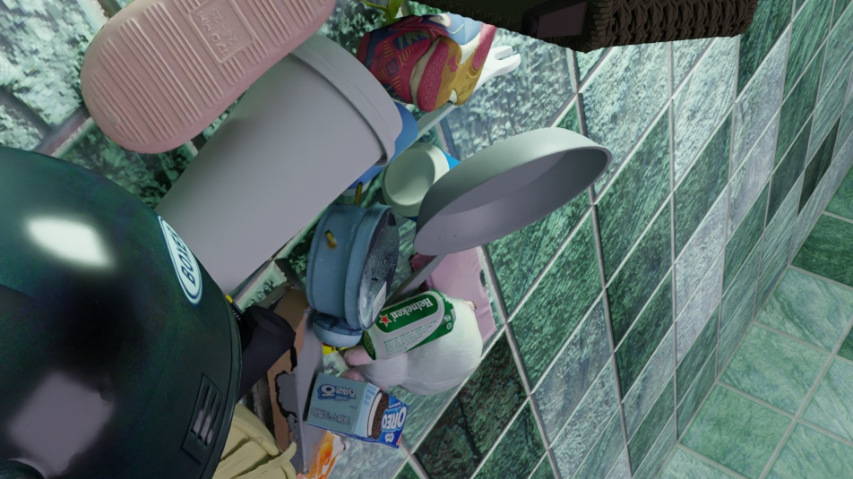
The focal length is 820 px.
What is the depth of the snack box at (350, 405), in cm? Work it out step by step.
Opposite edges: (309, 396), (405, 421)
Actual size parallel to the image plane: about 11.1 cm
Apparent size = sqrt((405 - 309)^2 + (421 - 396)^2) = 99 px
Distance from the camera = focal length * actual size / apparent size = 820 * 11.1 / 99 = 91.9 cm
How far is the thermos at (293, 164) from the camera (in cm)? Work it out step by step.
Opposite edges: (179, 237), (371, 74)
Actual size parallel to the image plane: about 20.0 cm
Apparent size = sqrt((371 - 179)^2 + (237 - 74)^2) = 252 px
Distance from the camera = focal length * actual size / apparent size = 820 * 20.0 / 252 = 65.1 cm
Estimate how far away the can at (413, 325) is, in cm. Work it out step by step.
Opposite edges: (361, 343), (452, 304)
Actual size parallel to the image plane: about 10.8 cm
Apparent size = sqrt((452 - 361)^2 + (343 - 304)^2) = 99 px
Distance from the camera = focal length * actual size / apparent size = 820 * 10.8 / 99 = 89.5 cm
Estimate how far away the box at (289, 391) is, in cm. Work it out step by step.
Opposite edges: (295, 288), (297, 474)
Actual size parallel to the image plane: about 18.8 cm
Apparent size = sqrt((297 - 295)^2 + (474 - 288)^2) = 186 px
Distance from the camera = focal length * actual size / apparent size = 820 * 18.8 / 186 = 82.9 cm
